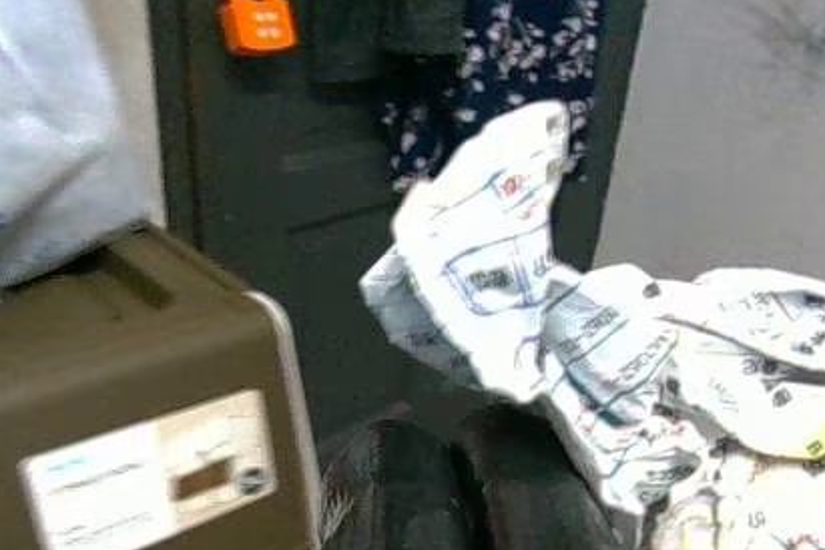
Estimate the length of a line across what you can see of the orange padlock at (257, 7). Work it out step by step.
True size ≈ 6.8 cm
Edges: (219, 15), (288, 2)
Size in pixels = sqrt((288 - 219)^2 + (15 - 2)^2) = 70 px
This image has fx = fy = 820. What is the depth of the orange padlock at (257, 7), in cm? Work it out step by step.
Distance from the camera = focal length * true size / size in pixels = 820 * 6.8 / 70 = 79.7 cm
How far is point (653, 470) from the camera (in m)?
0.10
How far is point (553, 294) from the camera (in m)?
0.09
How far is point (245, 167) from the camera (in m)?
0.88
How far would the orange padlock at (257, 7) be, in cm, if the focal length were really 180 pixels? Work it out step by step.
Distance from the camera = focal length * true size / size in pixels = 180 * 6.8 / 70 = 17.5 cm
